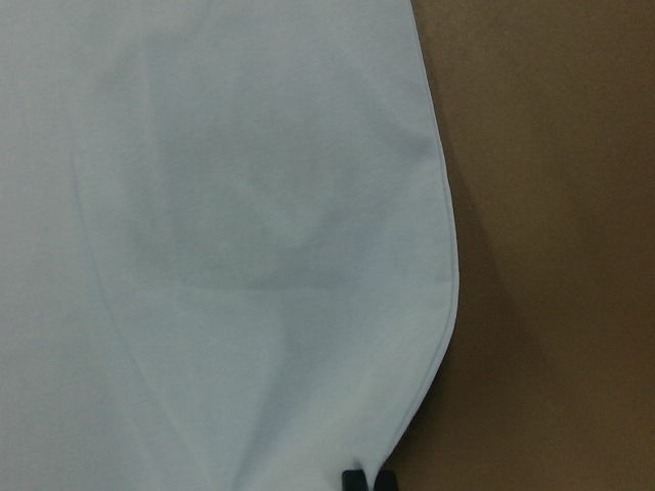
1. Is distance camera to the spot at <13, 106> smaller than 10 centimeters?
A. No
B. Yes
A
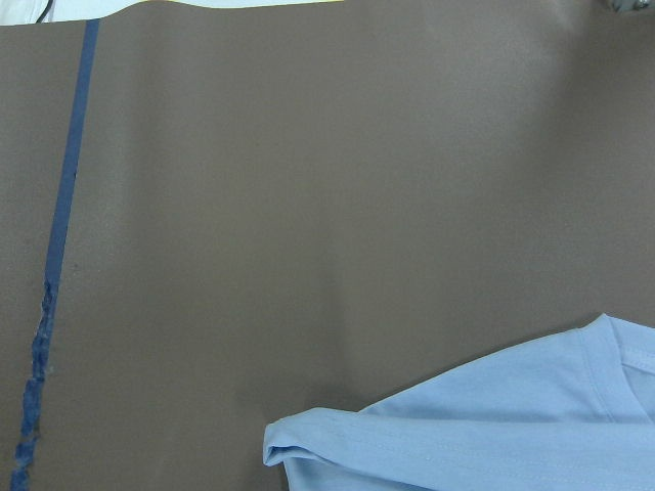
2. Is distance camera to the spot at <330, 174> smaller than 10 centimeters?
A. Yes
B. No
B
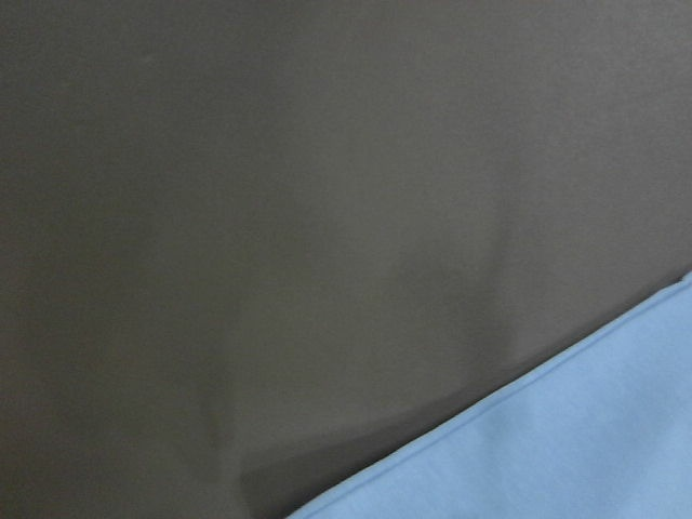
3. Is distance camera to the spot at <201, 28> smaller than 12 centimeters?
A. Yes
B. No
B
